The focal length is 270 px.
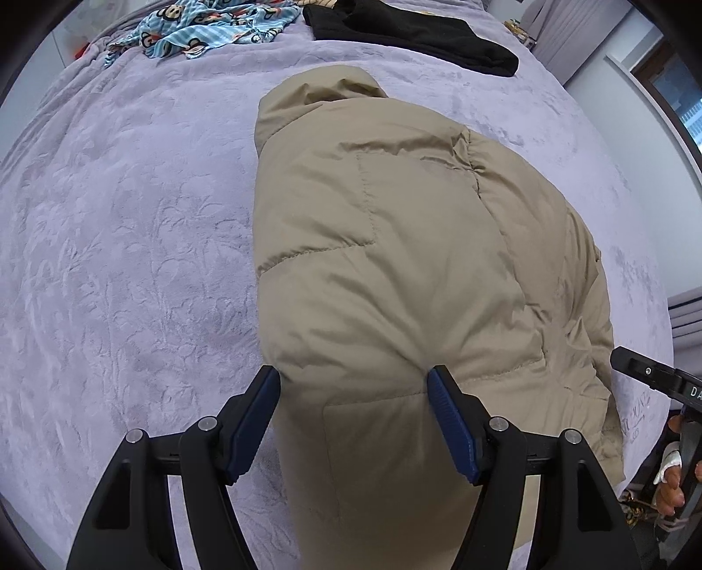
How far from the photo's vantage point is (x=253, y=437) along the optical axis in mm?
77

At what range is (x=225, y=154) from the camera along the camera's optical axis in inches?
9.10

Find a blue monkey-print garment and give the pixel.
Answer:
(197,26)

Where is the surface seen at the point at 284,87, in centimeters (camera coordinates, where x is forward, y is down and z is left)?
(16.7, -17.5, 5.6)

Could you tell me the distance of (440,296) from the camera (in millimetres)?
120

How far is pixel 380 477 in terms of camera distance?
0.107 metres

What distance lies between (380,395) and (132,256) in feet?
0.815

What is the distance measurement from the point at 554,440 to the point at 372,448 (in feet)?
0.250

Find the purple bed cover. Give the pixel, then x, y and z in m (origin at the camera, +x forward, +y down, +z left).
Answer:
(123, 245), at (0.190, -0.053, 0.226)

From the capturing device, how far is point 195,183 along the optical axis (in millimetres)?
218

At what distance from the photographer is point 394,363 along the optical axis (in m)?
0.111

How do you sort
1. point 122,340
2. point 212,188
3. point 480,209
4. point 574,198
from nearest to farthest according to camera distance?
point 480,209
point 122,340
point 212,188
point 574,198

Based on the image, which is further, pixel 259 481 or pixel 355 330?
pixel 259 481

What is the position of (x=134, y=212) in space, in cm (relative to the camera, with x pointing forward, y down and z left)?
(19.9, -8.9, 22.3)

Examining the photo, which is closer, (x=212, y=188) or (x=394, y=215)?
(x=394, y=215)

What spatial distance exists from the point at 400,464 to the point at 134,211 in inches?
12.26

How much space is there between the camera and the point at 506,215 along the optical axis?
0.144 meters

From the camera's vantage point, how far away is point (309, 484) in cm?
11.0

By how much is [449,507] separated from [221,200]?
289 millimetres

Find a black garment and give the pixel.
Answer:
[417, 34]

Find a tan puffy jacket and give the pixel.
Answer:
(395, 272)
